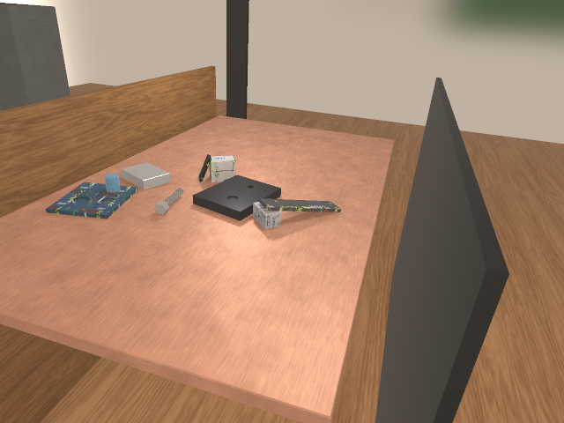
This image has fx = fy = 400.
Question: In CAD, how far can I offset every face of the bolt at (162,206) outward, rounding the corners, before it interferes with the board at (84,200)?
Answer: 10 cm

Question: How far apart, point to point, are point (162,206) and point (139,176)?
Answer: 21 cm

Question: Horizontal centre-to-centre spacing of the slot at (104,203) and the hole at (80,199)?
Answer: 7 cm

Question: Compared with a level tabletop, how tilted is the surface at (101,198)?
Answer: 5°

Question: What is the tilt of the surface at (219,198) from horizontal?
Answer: 1°

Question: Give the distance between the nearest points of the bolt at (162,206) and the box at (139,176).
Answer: 9 cm

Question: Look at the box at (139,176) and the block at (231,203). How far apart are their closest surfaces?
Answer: 16 cm

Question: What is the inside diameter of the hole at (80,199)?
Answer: 5 cm

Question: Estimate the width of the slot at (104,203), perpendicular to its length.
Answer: 3 cm

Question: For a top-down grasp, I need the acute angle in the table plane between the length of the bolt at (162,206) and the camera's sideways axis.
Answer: 79°

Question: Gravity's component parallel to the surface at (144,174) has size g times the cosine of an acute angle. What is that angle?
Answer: 90°

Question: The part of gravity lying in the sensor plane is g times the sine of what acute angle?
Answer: 63°

